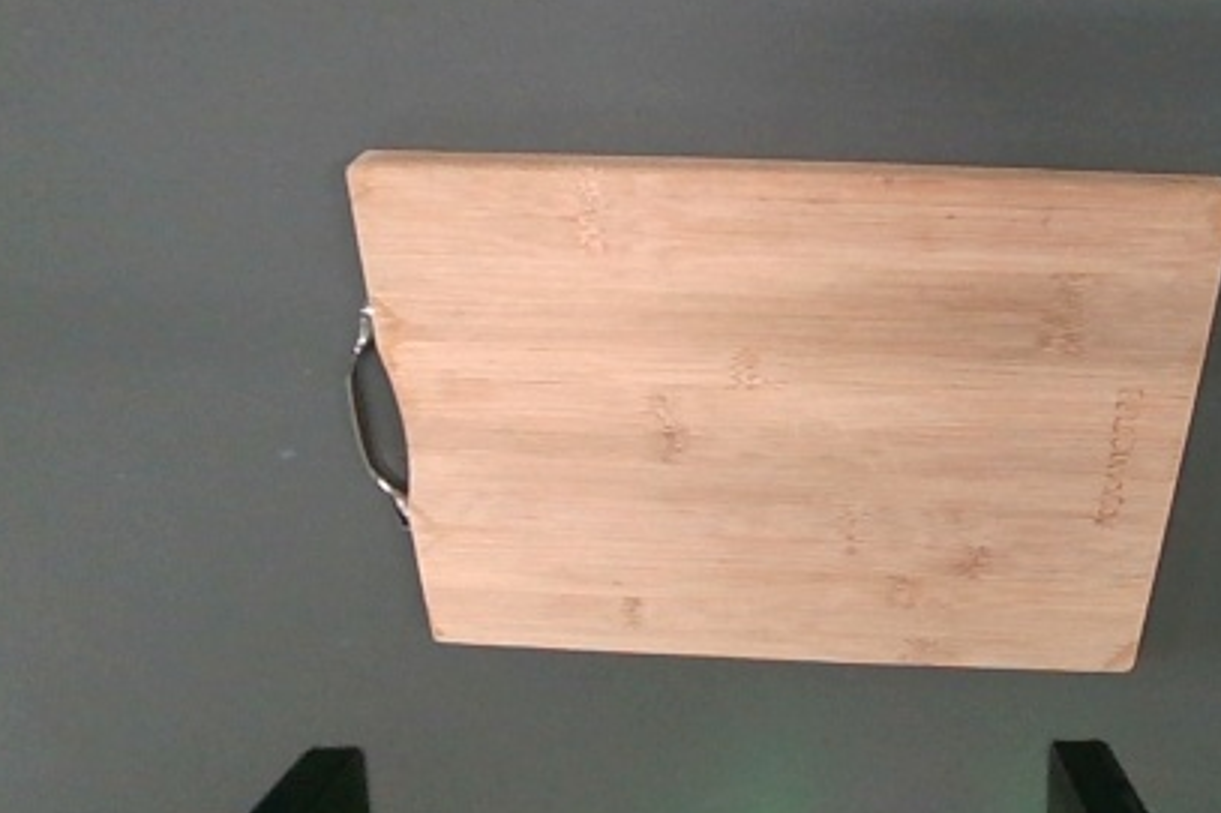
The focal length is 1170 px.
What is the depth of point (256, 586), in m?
0.55
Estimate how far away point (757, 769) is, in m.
0.60
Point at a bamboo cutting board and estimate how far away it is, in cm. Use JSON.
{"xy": [733, 409], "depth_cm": 47.7}
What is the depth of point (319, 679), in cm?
58.2
